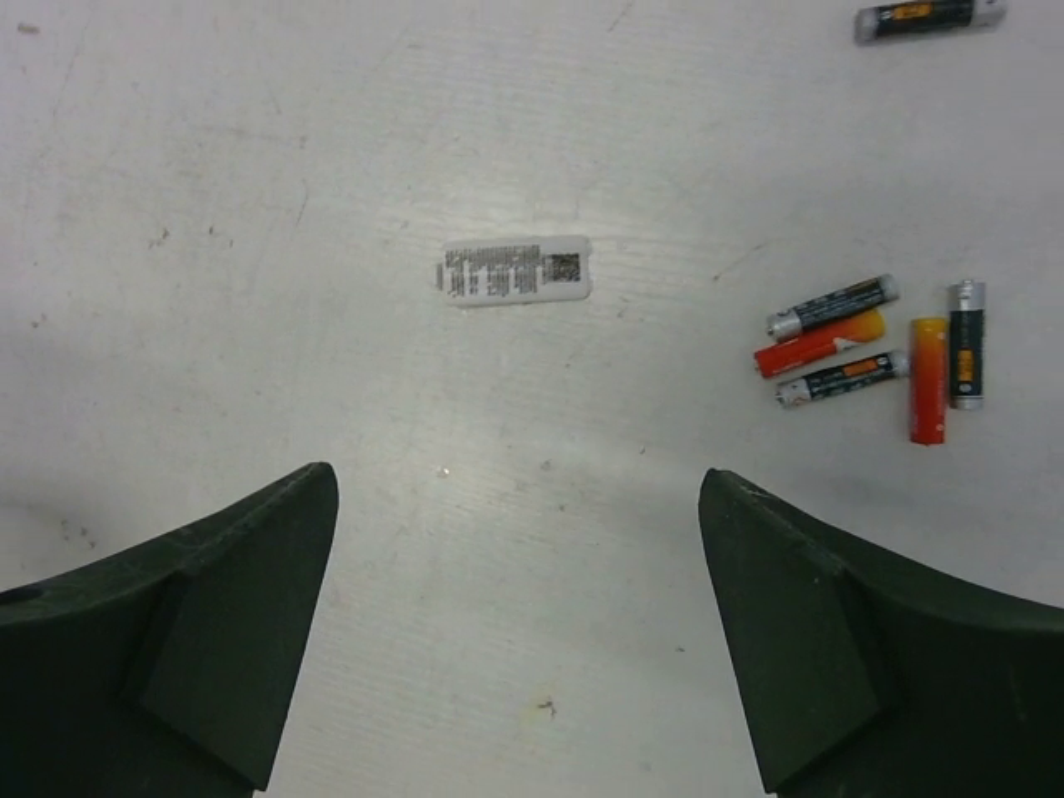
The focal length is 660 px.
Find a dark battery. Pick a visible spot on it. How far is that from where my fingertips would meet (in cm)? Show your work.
Where the fingertips would meet: pixel (515, 479), depth ≈ 14.9 cm
Dark battery: pixel (966, 295), depth ≈ 21.4 cm
Forward = object depth − fingertip depth = 21.4 − 14.9 = 6.5 cm
Right of the fingertips ≈ 14.8 cm
Down from the fingertips ≈ -5.2 cm
Total distance = √(forward² + right² + down²) = √(6.5² + 14.8² + (-5.2)²) = 17.0 cm
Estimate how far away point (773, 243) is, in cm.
23.1
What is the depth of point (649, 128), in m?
0.236
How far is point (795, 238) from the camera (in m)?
0.230
